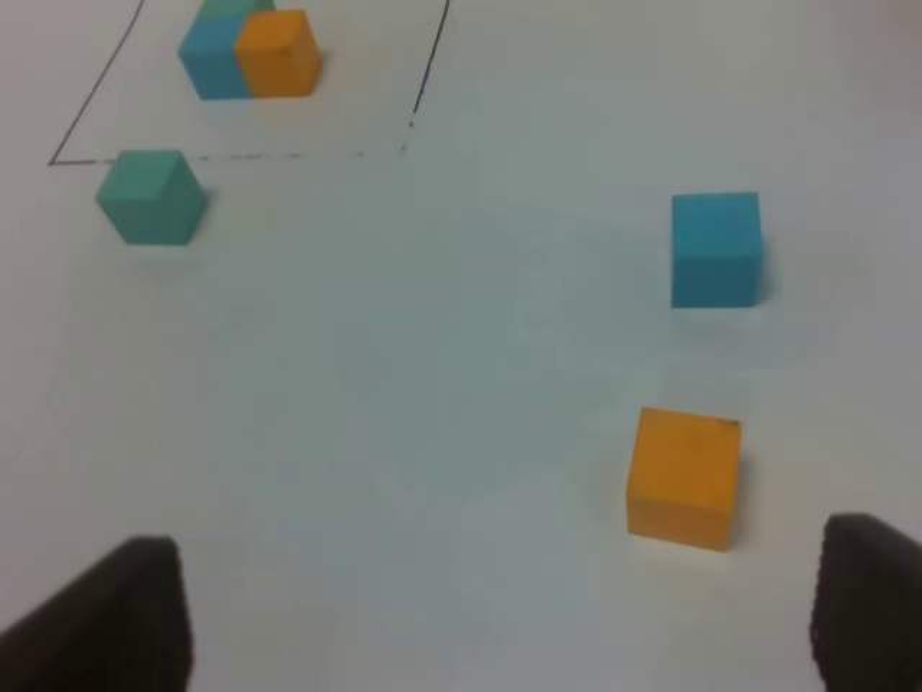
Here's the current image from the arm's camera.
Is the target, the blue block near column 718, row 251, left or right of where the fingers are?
Right.
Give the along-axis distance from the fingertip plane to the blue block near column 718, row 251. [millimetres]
294 millimetres.
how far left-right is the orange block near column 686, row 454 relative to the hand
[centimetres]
8.8 centimetres right.
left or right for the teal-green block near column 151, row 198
Left.
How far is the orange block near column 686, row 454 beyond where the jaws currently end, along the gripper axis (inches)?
8.2 inches.
